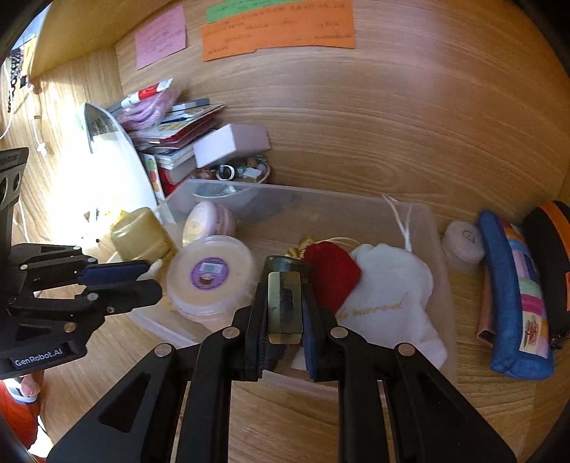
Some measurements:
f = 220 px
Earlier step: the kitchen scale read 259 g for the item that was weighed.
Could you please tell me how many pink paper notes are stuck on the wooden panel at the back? There is one pink paper note on the wooden panel.
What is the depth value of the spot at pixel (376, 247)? 14.6cm
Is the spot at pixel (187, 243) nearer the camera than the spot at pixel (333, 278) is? No
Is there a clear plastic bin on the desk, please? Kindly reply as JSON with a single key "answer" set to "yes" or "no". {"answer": "yes"}
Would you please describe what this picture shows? A black gripper reaches over a translucent plastic bin holding a white cloth pouch, a red item and some containers on a wooden desk, with books, papers and pouches around it.
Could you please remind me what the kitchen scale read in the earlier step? The kitchen scale read 259 g.
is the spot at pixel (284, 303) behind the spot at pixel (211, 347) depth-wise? Yes
